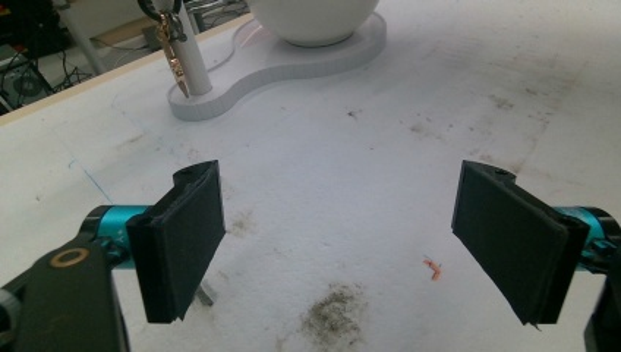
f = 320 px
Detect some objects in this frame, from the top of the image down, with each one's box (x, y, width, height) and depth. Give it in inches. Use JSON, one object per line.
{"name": "white cylindrical post", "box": [152, 0, 60, 95], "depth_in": 10.4}
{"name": "white cylindrical post", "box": [53, 0, 54, 75], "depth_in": 58.5}
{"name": "white curved base", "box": [167, 13, 220, 107], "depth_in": 12.3}
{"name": "small orange scrap", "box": [423, 258, 19, 24], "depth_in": 6.2}

